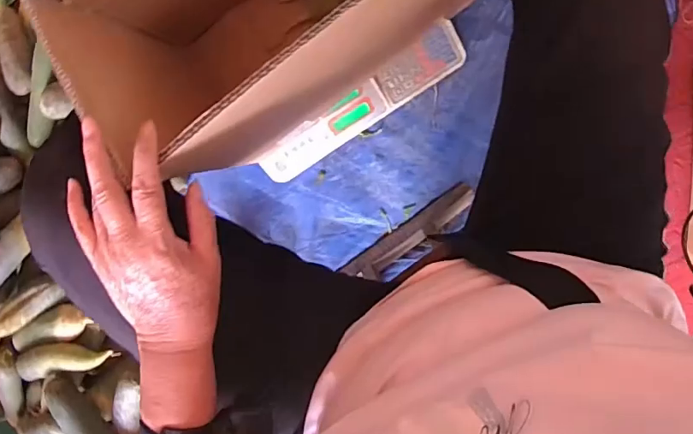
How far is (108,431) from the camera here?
0.699 m

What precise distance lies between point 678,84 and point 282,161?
64.1 centimetres

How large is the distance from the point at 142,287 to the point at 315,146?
17.07 inches

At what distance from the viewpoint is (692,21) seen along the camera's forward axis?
0.691m

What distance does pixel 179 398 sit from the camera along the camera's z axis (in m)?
0.337

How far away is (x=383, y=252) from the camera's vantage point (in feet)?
2.512

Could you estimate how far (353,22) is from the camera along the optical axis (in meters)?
0.319

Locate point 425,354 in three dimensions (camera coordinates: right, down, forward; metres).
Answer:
(0.046, 0.087, 0.322)

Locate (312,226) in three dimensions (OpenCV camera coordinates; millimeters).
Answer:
(-50, 14, 770)

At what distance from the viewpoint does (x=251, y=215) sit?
765 mm

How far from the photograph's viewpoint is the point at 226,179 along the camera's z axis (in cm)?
77.1

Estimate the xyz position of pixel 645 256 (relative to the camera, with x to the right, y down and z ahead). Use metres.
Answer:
(0.256, 0.044, 0.409)

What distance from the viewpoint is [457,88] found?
2.432ft

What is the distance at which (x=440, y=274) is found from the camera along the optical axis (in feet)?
1.317

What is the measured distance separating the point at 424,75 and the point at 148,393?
1.782 ft
